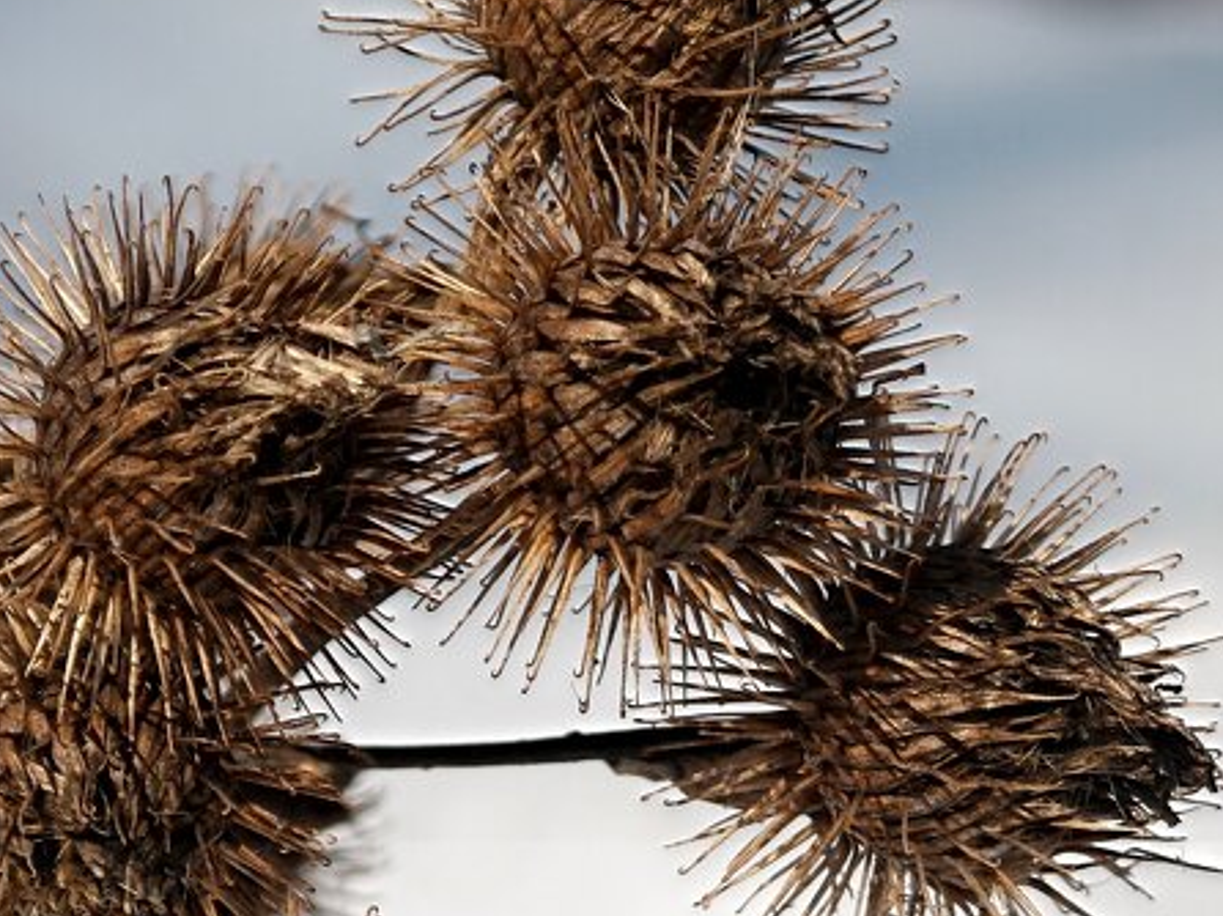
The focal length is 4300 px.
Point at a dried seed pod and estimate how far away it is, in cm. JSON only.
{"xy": [955, 736], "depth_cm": 21.0}
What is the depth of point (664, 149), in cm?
21.4
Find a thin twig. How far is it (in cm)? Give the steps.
Pixel: (536, 750)
Opposite edges: (341, 752), (714, 741)
Size in pixels = √((714 - 341)² + (752 - 741)²) = 373 px
Physical size ≈ 1.9 cm
Distance from the camera = focal length · physical size / size in pixels = 4300 · 1.9 / 373 = 21.9 cm
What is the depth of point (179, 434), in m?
0.21
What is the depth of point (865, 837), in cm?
21.5
